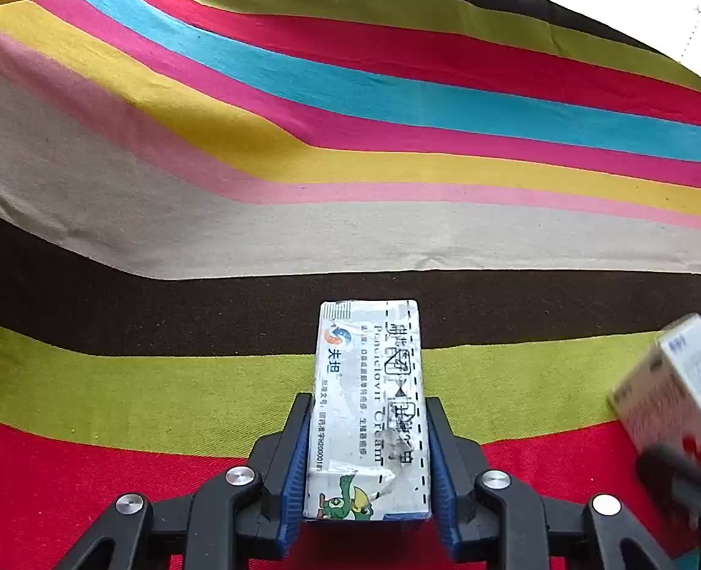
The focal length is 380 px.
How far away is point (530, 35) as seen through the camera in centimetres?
26.1

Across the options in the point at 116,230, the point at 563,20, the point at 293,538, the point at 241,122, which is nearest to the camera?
the point at 293,538

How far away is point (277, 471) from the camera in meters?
0.08

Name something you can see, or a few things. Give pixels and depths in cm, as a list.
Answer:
- multicoloured striped cloth (310, 141): 22.1 cm
- long cream box (369, 411): 9.9 cm

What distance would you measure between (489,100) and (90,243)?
0.29m

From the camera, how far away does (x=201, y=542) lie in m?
0.05

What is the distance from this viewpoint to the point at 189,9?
214 mm

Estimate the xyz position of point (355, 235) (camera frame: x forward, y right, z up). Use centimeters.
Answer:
(16.7, 0.2, 2.2)

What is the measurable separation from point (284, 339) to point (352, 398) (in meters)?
0.04

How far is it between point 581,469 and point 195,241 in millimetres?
176

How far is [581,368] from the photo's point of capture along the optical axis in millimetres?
118

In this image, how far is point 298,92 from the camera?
23.2cm

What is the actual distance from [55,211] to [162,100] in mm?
74

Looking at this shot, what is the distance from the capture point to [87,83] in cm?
11.9

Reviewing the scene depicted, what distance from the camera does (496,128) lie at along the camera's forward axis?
0.827ft

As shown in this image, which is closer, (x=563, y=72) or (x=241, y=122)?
(x=241, y=122)

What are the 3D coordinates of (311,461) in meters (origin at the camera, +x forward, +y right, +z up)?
(0.092, -0.011, -0.046)

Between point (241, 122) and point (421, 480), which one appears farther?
point (241, 122)
